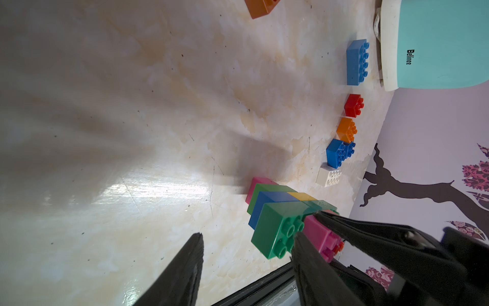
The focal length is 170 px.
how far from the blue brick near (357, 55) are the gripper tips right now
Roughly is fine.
0.32 m away.
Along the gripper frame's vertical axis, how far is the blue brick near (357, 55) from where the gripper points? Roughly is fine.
In the gripper's frame, the vertical correction needed to align with the blue brick near (357, 55) is 0.09 m up.
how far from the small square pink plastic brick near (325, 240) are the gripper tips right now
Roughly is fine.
0.07 m away.
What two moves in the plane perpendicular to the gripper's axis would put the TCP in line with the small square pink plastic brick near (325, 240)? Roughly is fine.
It's 0.06 m to the right and 0.03 m down.
